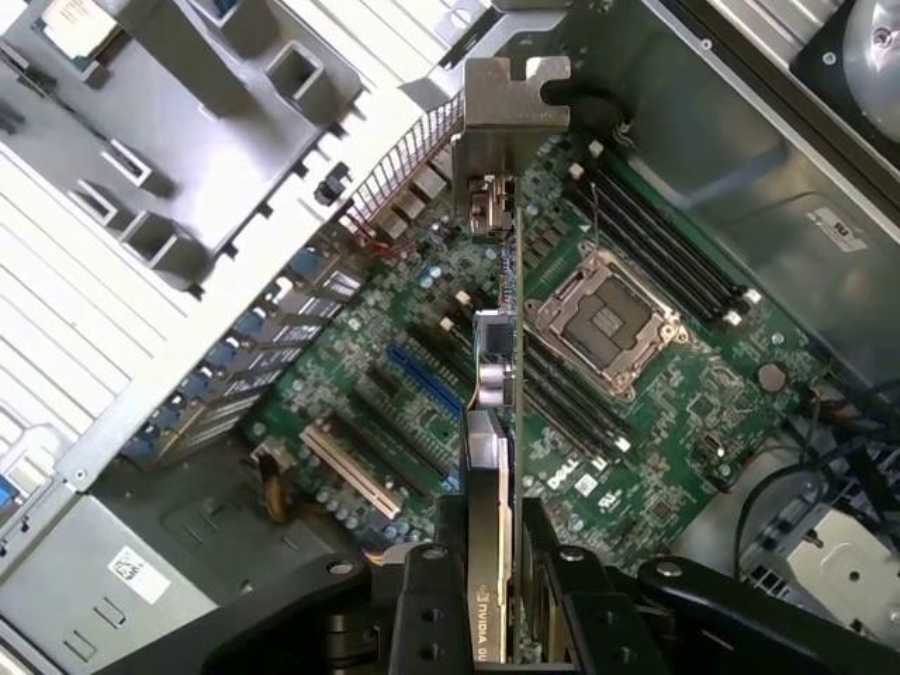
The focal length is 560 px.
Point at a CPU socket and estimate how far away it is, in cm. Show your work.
Pixel: (605, 322)
Endpoints: (563, 283), (649, 363)
Size in the image = sqrt((649 - 563)**2 + (363 - 283)**2) = 117 px
True size ~ 8.2 cm
Distance = focal length * true size / size in the image = 560 * 8.2 / 117 = 39.2 cm
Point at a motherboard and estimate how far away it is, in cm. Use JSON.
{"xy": [667, 369], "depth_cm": 39.0}
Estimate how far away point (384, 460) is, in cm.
38.6
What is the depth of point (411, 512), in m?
0.391
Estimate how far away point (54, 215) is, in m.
0.403
